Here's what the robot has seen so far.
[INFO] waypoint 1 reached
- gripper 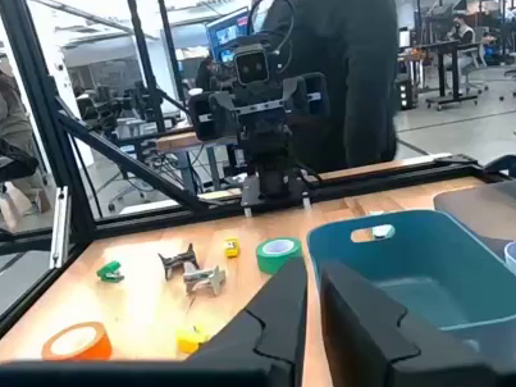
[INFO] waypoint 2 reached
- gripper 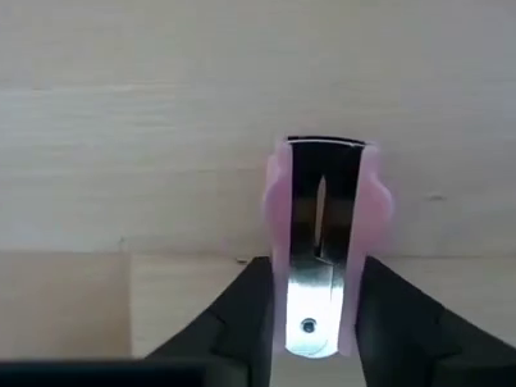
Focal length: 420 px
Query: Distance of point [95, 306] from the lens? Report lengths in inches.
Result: 4.6
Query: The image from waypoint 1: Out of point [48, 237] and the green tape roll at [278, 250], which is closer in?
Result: green tape roll at [278, 250]
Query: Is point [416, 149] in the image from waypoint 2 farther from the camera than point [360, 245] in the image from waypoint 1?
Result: No.
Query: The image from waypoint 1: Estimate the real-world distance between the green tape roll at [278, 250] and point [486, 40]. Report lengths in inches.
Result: 206.8
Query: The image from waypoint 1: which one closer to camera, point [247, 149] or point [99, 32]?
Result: point [247, 149]
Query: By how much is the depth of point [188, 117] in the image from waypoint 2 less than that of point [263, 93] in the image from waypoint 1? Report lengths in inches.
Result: 19.1
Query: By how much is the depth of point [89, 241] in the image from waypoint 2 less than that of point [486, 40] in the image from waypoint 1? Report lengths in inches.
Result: 180.7
